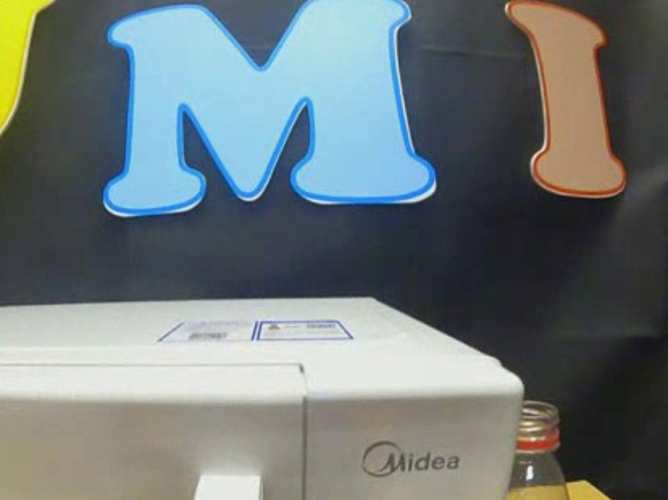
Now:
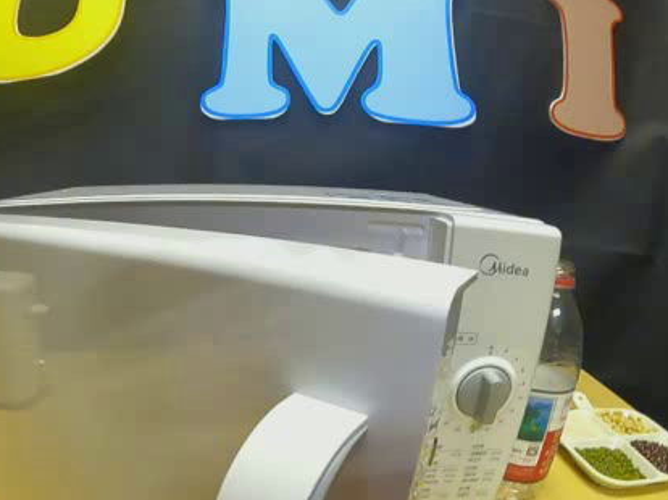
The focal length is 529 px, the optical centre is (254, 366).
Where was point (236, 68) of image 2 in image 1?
[142, 151]
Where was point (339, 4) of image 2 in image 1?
[260, 57]
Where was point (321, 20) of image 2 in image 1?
[240, 80]
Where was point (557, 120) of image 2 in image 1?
[540, 177]
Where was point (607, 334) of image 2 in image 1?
[622, 437]
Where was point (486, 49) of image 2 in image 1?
[443, 95]
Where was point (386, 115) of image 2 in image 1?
[322, 194]
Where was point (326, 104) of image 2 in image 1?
[249, 186]
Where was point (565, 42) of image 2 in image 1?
[541, 77]
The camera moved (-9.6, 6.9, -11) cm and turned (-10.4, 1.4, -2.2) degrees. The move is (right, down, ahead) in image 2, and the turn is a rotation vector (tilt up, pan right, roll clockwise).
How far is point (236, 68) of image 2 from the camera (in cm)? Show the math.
Match in image 1: (142, 151)
Lens distortion: too large to triangulate
Estimated depth ≈ 57.1 cm
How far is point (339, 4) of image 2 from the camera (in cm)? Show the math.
Match in image 1: (260, 57)
Lens distortion: too large to triangulate
Estimated depth ≈ 51.8 cm
